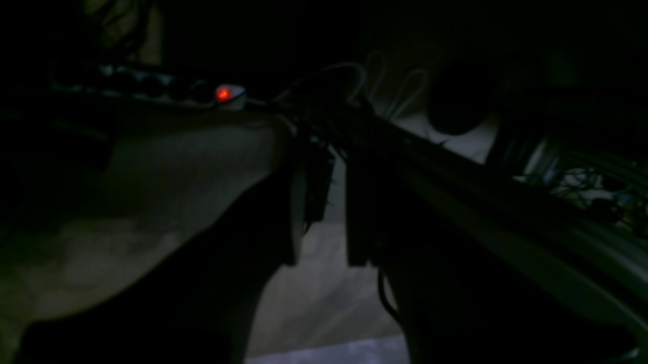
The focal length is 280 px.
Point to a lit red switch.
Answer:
(221, 93)

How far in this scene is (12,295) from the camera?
0.195m
